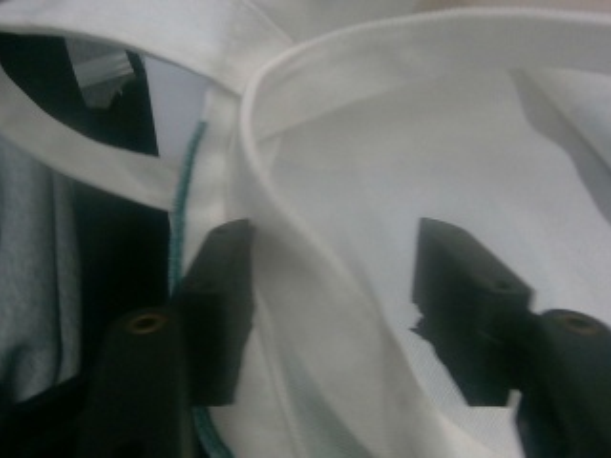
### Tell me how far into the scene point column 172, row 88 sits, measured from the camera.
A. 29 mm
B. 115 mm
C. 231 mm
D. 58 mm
C

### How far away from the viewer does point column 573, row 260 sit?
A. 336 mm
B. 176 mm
B

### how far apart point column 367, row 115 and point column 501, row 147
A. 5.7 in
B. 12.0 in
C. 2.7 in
C

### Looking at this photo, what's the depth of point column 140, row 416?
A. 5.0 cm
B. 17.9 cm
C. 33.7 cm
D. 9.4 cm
A

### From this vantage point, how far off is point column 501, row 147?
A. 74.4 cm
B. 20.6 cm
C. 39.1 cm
B

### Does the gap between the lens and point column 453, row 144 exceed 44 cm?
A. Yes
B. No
B

